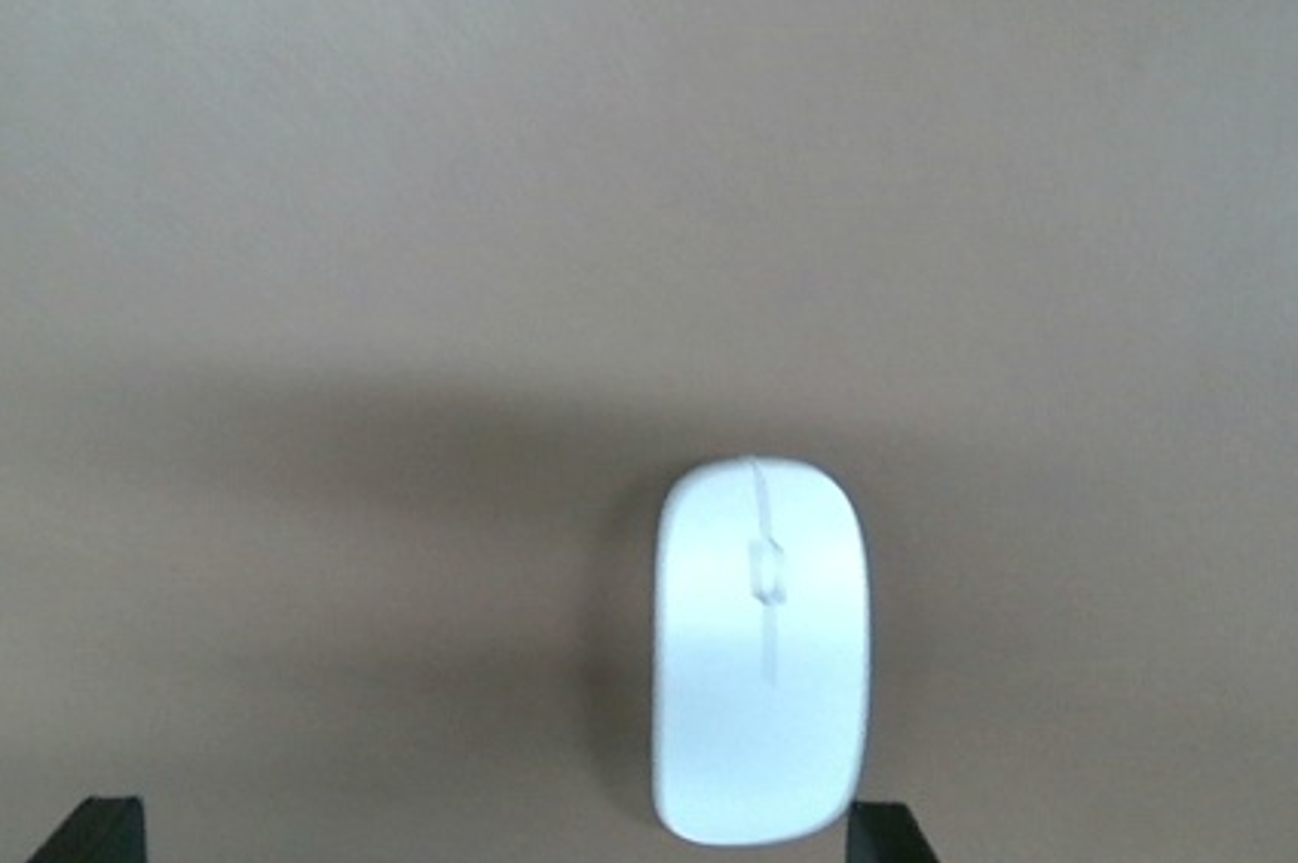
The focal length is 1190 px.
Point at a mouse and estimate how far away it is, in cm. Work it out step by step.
Position in the image: (757, 650)
Edges: (760, 457), (760, 846)
Apparent span = 846 - 457 = 389 px
True span ~ 11.2 cm
Depth = focal length * true span / apparent span = 1190 * 11.2 / 389 = 34.3 cm
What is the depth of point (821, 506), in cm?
32.7
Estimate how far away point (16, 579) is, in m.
0.308
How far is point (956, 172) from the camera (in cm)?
32.6
